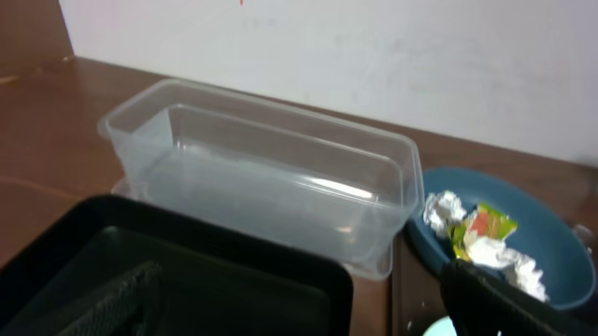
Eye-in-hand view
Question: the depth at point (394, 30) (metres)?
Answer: Around 0.520 m.

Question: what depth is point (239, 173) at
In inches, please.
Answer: Approximately 10.8 in.

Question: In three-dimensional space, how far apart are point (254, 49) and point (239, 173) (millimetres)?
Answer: That's roughly 384 mm.

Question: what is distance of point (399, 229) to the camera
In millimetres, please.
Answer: Estimated at 283 mm.

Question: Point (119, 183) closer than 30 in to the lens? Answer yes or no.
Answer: yes

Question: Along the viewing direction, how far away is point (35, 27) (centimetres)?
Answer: Approximately 54.7 cm.

